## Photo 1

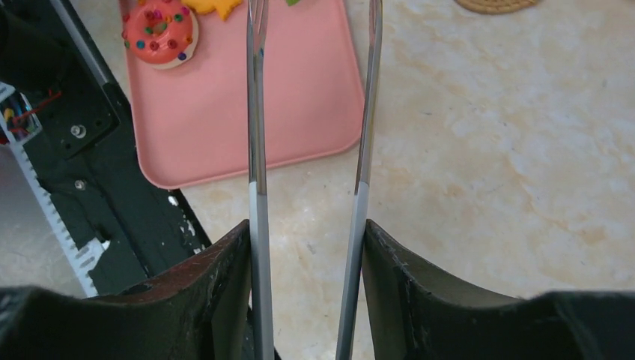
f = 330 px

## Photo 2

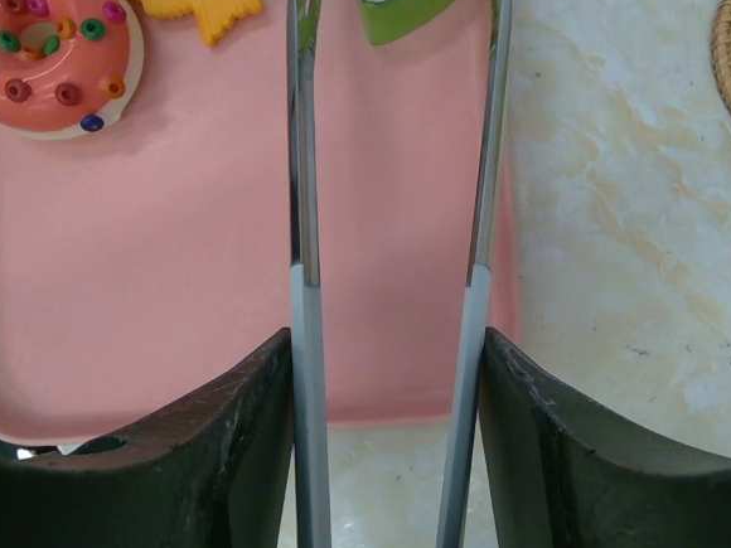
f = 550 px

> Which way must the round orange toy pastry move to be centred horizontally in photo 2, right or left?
Right
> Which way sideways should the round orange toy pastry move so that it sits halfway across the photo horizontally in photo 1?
Right
